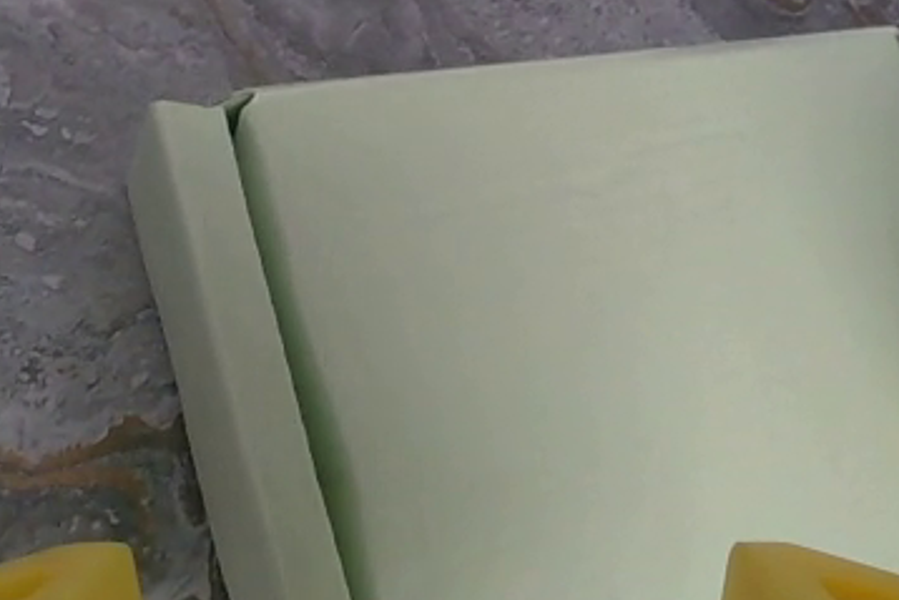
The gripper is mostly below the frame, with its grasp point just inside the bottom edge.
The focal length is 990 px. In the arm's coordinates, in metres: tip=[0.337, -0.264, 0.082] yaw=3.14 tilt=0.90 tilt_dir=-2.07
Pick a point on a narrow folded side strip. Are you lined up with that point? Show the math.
Narrow folded side strip: pixel (259, 478)
Spot straight below the gripper: (326, 588)
Gap right in the image: about -0.008 m
Gap up in the image: about 0.012 m
Image right, in the arm's axes = (cos(yaw), sin(yaw)) = (cos(3.14), sin(3.14)) = (-1.000, 0.002)
Image up, in the arm's axes = (-sin(yaw), cos(yaw)) = (-0.002, -1.000)
Move = gap right * image right + gap up * image up = -0.008 * (-1.000, 0.002) + 0.012 * (-0.002, -1.000) = (0.008, -0.012) m
Target = tip + move = (0.337, -0.264) + (0.008, -0.012) = (0.345, -0.276) m
Length of the move = sqrt(0.008^2 + (-0.012)^2) = 0.014 m
Lined up (within 0.02 m)? 0.014 < 0.02, so yes
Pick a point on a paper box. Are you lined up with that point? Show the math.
Paper box: pixel (606, 380)
Spot straight below the gripper: (326, 588)
Gap right in the image: about 0.041 m
Gap up in the image: about 0.027 m
Image right, in the arm's axes = (cos(yaw), sin(yaw)) = (cos(3.14), sin(3.14)) = (-1.000, 0.002)
Image up, in the arm's axes = (-sin(yaw), cos(yaw)) = (-0.002, -1.000)
Move = gap right * image right + gap up * image up = 0.041 * (-1.000, 0.002) + 0.027 * (-0.002, -1.000) = (-0.041, -0.027) m
Target = tip + move = (0.337, -0.264) + (-0.041, -0.027) = (0.296, -0.291) m
Length of the move = sqrt((-0.041)^2 + (-0.027)^2) = 0.049 m
Lined up (within 0.02 m)? 0.049 >= 0.02, so no
